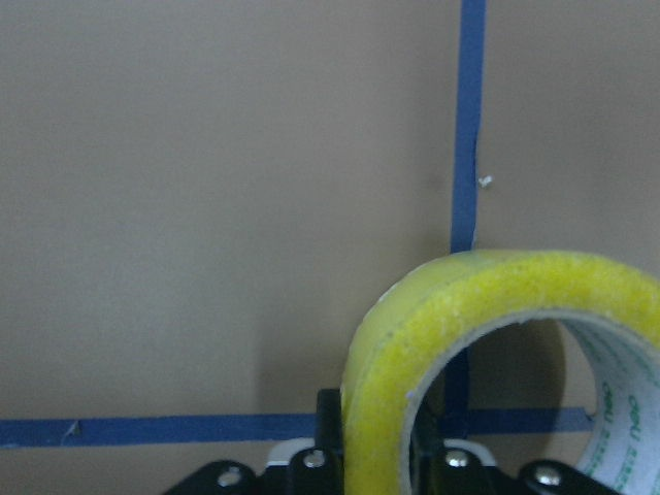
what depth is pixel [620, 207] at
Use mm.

About 196 mm from the camera.

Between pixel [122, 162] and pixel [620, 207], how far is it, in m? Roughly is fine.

It comes to 0.20 m.

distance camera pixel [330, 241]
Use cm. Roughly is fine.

The camera is 18 cm from pixel [330, 241].

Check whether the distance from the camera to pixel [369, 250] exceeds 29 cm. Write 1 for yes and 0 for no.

0

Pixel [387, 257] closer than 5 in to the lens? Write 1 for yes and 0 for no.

0

